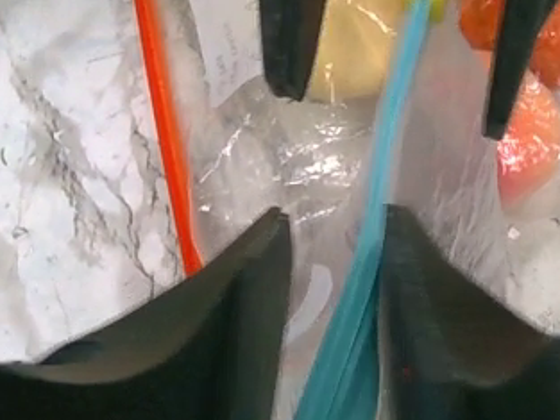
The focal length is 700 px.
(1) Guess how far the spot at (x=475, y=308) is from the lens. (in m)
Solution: 0.088
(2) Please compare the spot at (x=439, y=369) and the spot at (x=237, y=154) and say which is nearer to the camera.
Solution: spot at (x=439, y=369)
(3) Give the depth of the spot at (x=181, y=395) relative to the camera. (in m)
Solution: 0.067
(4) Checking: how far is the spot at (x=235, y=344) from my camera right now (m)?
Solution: 0.091
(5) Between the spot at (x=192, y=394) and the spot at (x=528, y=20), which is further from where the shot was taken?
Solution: spot at (x=528, y=20)
